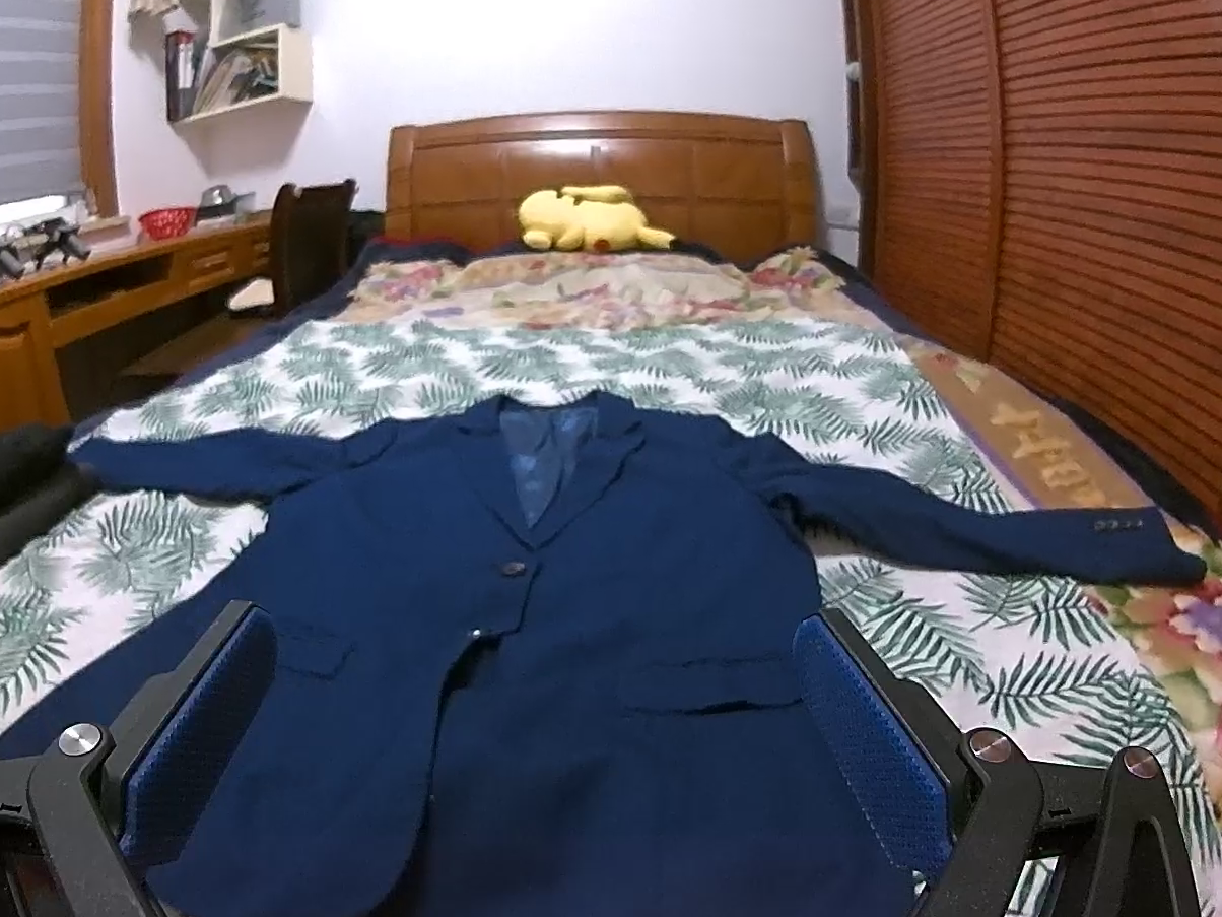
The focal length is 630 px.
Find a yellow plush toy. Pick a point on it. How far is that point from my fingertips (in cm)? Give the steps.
Where the fingertips would meet: pixel (539, 601), depth ≈ 12.9 cm
Yellow plush toy: pixel (560, 220), depth ≈ 177.6 cm
Ahead = object depth − fingertip depth = 177.6 − 12.9 = 164.7 cm
Right of the fingertips ≈ 7.7 cm
Down from the fingertips ≈ -65.2 cm
Distance = √(ahead² + right² + down²) = √(164.7² + 7.7² + (-65.2)²) = 177.3 cm
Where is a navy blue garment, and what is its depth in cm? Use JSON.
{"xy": [543, 747], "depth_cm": 27.9}
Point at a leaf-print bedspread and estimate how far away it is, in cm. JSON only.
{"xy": [1017, 651], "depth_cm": 32.2}
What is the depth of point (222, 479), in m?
0.604
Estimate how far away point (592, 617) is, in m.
0.405
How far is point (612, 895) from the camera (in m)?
0.208
